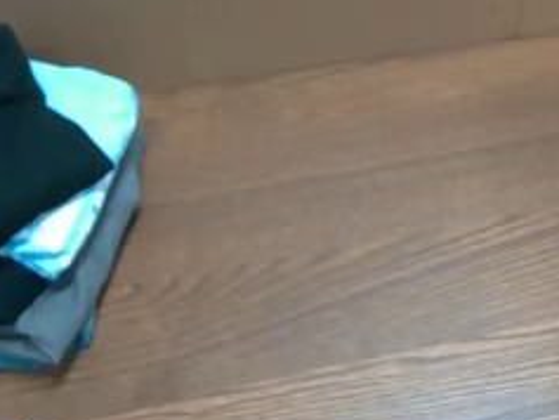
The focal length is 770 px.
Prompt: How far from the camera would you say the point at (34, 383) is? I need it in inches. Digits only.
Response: 26.2

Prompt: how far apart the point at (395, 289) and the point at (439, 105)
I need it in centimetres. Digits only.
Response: 24.5

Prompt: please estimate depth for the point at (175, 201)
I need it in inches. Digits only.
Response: 30.5

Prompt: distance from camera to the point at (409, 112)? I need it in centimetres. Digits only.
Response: 82.7

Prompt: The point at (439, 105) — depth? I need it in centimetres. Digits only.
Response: 82.9

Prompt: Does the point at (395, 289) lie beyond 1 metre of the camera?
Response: Nope

